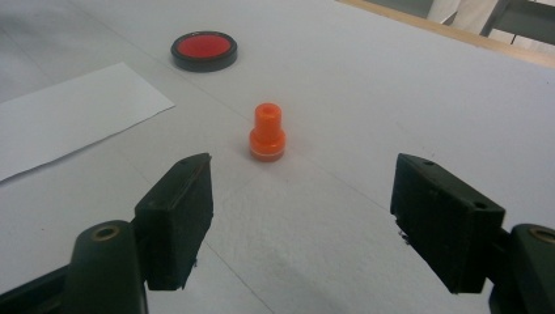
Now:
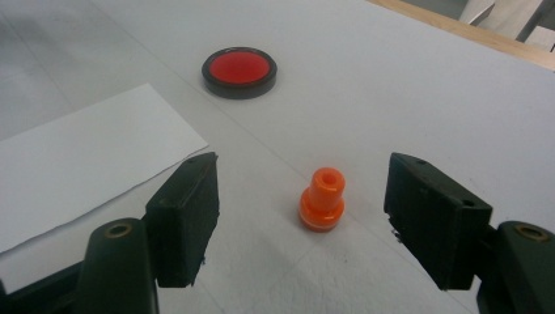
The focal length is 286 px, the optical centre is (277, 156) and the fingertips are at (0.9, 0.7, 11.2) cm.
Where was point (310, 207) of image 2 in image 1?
[257, 139]
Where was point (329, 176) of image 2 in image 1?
[268, 108]
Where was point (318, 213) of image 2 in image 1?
[263, 143]
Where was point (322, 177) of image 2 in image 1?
[262, 109]
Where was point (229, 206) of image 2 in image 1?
[191, 146]
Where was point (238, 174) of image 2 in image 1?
[200, 125]
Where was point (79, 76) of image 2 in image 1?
[58, 58]
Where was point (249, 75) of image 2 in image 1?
[212, 51]
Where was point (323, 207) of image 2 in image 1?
[267, 137]
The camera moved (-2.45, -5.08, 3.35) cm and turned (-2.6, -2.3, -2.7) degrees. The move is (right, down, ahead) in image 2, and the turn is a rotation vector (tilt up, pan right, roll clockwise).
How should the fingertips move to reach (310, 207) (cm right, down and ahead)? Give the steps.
Same point in image 1: (257, 139)
Lens distortion: small
Without the rotation = (257, 139) rotated by (2.6, 2.3, 2.7) degrees = (270, 125)
Disparity in y = 125 - 207 = -82 px
Pixels from centre = 125 - 156 = -31 px
Depth = (focal length * move down - pixels from centre * move ahead) / disparity = (286 * (-5.08) - (-31) * 3.35) / (-82) = (-1452.88 - (-103.85)) / (-82) = -1349.03 / (-82) = 16.5 cm
Right of the camera = (x - centre x) * depth / focal length = (310 - 277) * 16.5 / 286 = 1.9 cm
Down from the camera = (y - centre y) * depth / focal length = (207 - 156) * 16.5 / 286 = 2.9 cm
From the fingertips = (right, down, depth) - fingertips = (1.9, 2.9, 16.5) - (0.9, 0.7, 11.2) = (1.0, 2.2, 5.3) cm
Would closing now pinch that exact spot? no
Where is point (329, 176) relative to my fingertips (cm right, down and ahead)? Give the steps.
Same point in image 1: (268, 108)
Lens distortion: small
Without the rotation = (268, 108) rotated by (2.6, 2.3, 2.7) degrees = (282, 94)
Disparity in y = 94 - 176 = -82 px
Pixels from centre = 94 - 156 = -62 px
Depth = (focal length * move down - pixels from centre * move ahead) / disparity = (286 * (-5.08) - (-62) * 3.35) / (-82) = (-1452.88 - (-207.7)) / (-82) = -1245.18 / (-82) = 15.2 cm
Right of the camera = (x - centre x) * depth / focal length = (329 - 277) * 15.2 / 286 = 2.8 cm
Down from the camera = (y - centre y) * depth / focal length = (176 - 156) * 15.2 / 286 = 1.1 cm
From the fingertips = (right, down, depth) - fingertips = (2.8, 1.1, 15.2) - (0.9, 0.7, 11.2) = (1.9, 0.4, 4.0) cm
Would closing now pinch that exact spot? no
